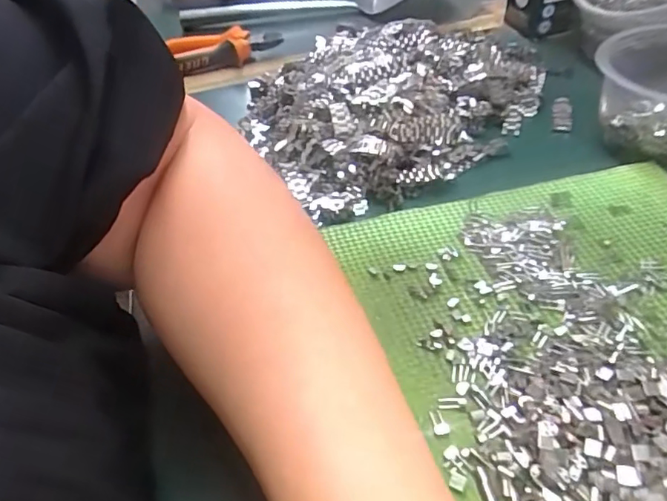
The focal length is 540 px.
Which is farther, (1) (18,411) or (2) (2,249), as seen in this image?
(2) (2,249)

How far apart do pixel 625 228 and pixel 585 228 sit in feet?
0.073

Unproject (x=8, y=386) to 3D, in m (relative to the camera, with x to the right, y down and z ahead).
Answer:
(-0.099, 0.041, 0.156)

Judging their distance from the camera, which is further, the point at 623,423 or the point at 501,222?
the point at 501,222

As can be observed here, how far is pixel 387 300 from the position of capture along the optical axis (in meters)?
0.304

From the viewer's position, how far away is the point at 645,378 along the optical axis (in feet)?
0.811

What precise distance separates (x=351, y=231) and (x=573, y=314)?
0.448ft

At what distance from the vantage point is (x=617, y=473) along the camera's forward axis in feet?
0.739

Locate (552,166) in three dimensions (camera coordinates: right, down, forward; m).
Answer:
(0.167, -0.064, 0.425)

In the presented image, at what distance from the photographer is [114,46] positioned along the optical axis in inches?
7.61

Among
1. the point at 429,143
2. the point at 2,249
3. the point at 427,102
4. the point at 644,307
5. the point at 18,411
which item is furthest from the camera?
the point at 427,102

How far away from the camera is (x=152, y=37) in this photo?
204 mm

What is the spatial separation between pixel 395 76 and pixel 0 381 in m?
0.368

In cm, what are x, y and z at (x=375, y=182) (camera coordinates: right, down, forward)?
(2.8, -4.7, 37.5)

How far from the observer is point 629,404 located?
0.783 feet

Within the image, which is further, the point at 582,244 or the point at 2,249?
the point at 582,244

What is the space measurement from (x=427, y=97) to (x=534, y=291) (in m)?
0.194

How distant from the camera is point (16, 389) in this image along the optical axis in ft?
0.518

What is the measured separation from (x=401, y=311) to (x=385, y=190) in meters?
0.108

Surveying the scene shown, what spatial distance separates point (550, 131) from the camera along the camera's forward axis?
436 mm

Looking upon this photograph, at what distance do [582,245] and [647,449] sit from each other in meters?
0.130

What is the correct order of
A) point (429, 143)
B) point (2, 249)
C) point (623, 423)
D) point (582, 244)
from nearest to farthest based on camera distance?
point (2, 249), point (623, 423), point (582, 244), point (429, 143)

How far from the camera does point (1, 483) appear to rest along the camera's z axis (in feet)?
0.467
